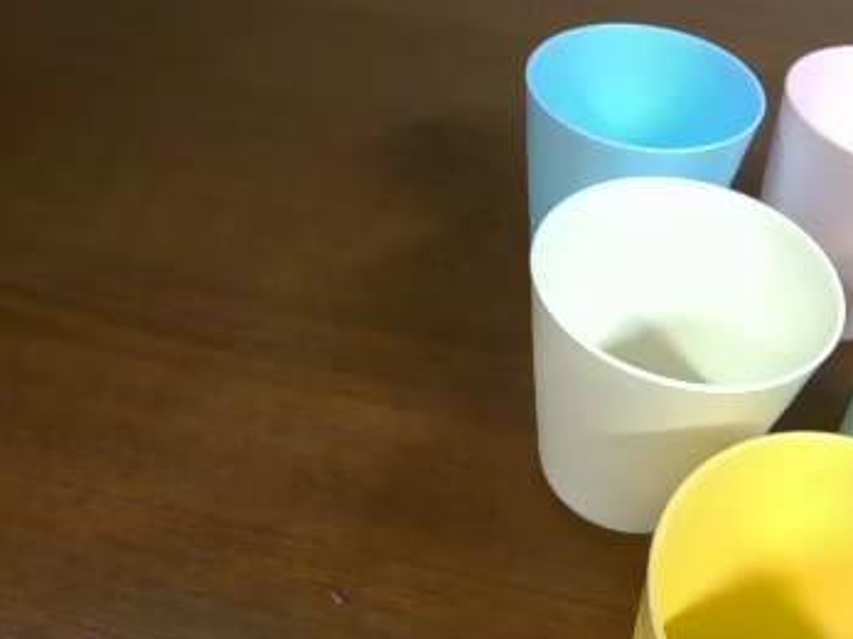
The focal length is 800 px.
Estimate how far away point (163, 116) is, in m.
0.38
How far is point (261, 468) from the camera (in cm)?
25.3
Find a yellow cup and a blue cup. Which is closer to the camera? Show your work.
Yellow cup: at (829, 551), depth ≈ 18.4 cm
Blue cup: at (642, 97), depth ≈ 28.5 cm
Compare the depths: 18.4 < 28.5
Answer: yellow cup
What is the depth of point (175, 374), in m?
0.28
